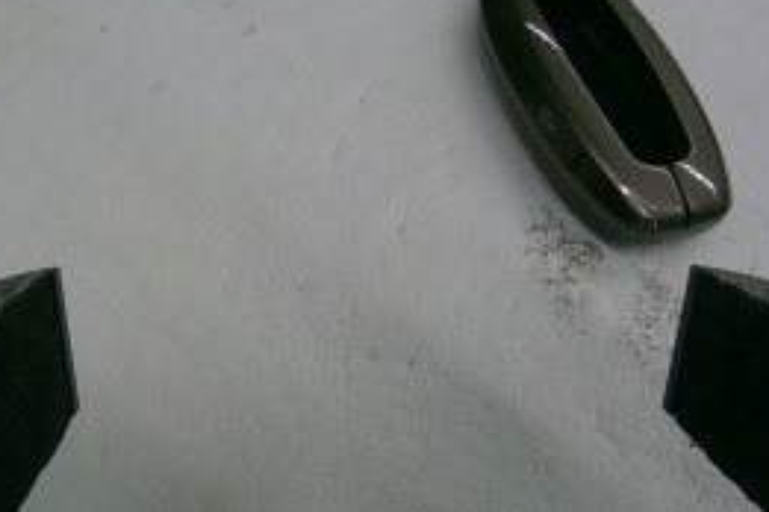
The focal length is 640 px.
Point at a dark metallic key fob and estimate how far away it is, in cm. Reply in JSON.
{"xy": [605, 110], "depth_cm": 14.8}
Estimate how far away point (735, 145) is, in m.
0.16
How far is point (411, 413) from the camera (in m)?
0.13
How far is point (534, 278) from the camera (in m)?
0.14
